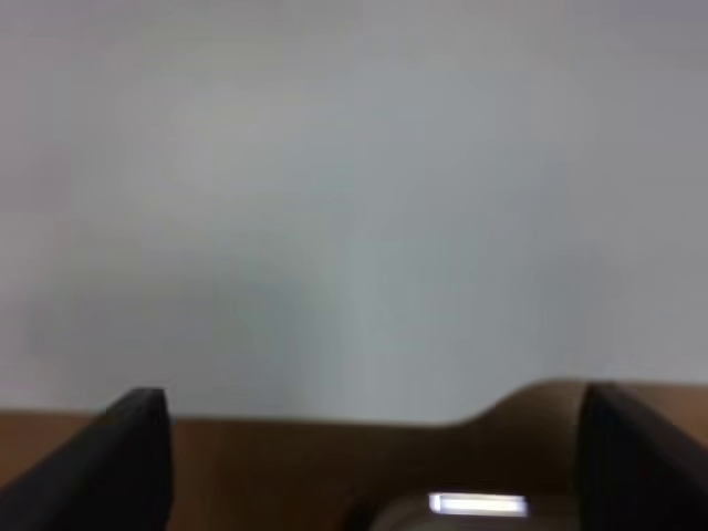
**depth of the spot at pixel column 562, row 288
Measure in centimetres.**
34.5 centimetres.

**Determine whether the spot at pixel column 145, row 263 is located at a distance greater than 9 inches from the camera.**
Yes.

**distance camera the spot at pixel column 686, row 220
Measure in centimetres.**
35.1 centimetres.

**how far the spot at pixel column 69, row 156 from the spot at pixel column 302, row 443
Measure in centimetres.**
18.4 centimetres.

